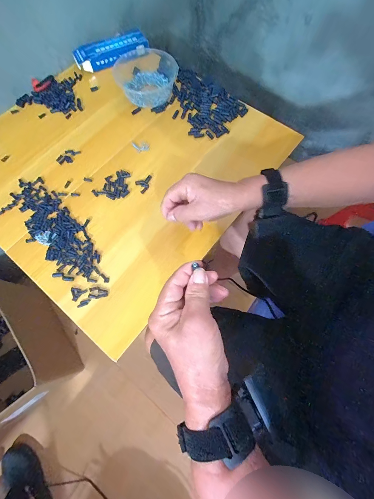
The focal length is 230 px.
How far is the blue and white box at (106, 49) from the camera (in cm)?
57.8
